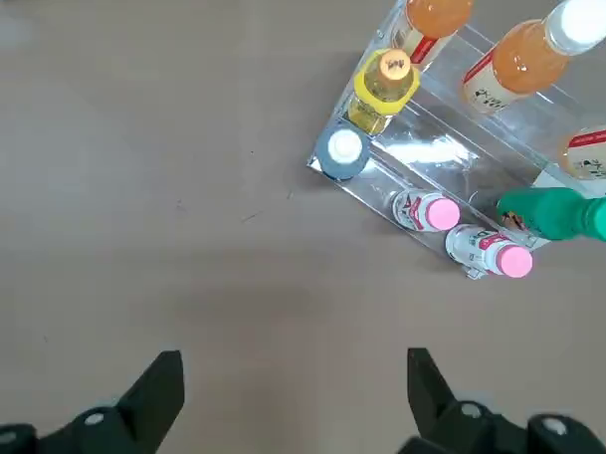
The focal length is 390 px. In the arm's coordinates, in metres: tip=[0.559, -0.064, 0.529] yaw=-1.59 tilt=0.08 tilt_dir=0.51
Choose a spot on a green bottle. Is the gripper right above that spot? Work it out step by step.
Green bottle: pixel (555, 212)
Where the gripper would land: (328, 234)
Gap right in the image ≈ 0.265 m
Gap up in the image ≈ 0.044 m
Image right, in the arm's axes = (cos(yaw), sin(yaw)) = (cos(-1.59), sin(-1.59)) = (-0.019, -1.000)
Image up, in the arm's axes = (-sin(yaw), cos(yaw)) = (1.000, -0.019)
Move = gap right × image right + gap up × image up = 0.265 × (-0.019, -1.000) + 0.044 × (1.000, -0.019) = (0.039, -0.266) m
Goal = tip + move = (0.559, -0.064) + (0.039, -0.266) = (0.598, -0.330) m
Length of the move = √(0.039² + (-0.266)²) = 0.269 m
Lined up (within 0.02 m)? 0.269 ≥ 0.02, so no
